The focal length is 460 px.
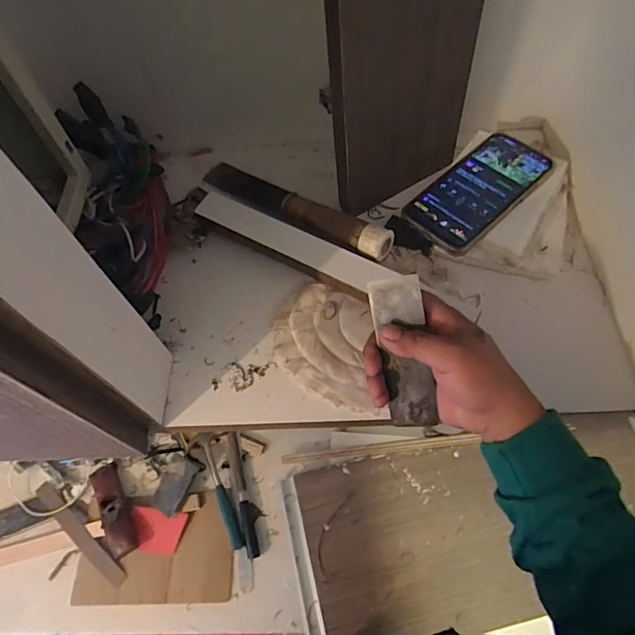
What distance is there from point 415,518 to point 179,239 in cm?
70.2

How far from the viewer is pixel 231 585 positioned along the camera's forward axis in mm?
890

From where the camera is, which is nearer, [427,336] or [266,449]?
[427,336]

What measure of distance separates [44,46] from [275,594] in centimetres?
92.9

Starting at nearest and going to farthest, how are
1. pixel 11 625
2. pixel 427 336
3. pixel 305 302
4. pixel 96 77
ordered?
1. pixel 427 336
2. pixel 305 302
3. pixel 96 77
4. pixel 11 625

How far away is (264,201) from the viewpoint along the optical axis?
0.51 m

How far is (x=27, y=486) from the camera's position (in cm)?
98.4

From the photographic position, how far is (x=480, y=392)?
1.145ft

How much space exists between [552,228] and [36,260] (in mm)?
469

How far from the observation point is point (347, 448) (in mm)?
965

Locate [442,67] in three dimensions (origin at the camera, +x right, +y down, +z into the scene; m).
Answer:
(0.117, -0.236, 0.435)

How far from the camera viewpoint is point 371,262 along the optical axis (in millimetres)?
446

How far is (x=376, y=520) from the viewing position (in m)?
0.90

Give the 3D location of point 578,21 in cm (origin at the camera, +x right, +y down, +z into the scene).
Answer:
(26.0, -29.5, 46.2)

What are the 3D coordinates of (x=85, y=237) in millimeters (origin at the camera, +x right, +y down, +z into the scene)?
(-246, -85, 481)

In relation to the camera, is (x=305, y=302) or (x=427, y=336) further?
(x=305, y=302)

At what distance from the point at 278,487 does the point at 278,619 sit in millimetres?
234

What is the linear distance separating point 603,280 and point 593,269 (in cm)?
2.1

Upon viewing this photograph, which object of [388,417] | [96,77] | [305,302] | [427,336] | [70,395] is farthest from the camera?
[96,77]

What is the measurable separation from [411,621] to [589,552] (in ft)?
2.07

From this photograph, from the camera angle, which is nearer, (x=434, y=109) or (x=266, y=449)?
(x=434, y=109)

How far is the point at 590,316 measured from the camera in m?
0.47

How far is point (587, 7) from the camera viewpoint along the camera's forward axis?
1.468ft
